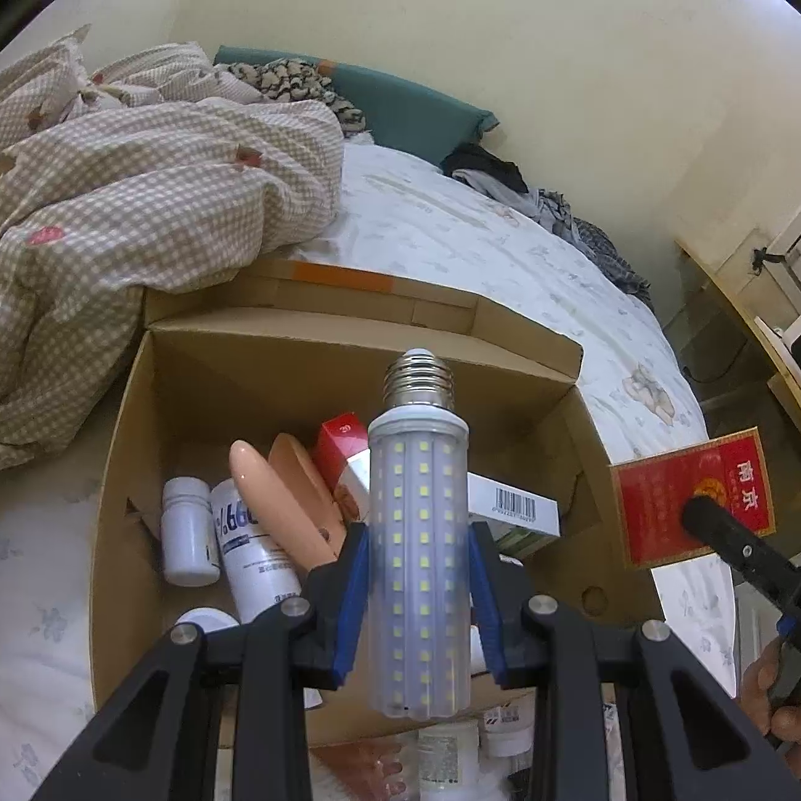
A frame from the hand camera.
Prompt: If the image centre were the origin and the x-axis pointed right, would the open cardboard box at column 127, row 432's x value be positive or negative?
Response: Negative.

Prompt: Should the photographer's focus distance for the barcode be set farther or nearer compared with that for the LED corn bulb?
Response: Farther.

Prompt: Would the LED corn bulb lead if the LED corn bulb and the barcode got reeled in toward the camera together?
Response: Yes.

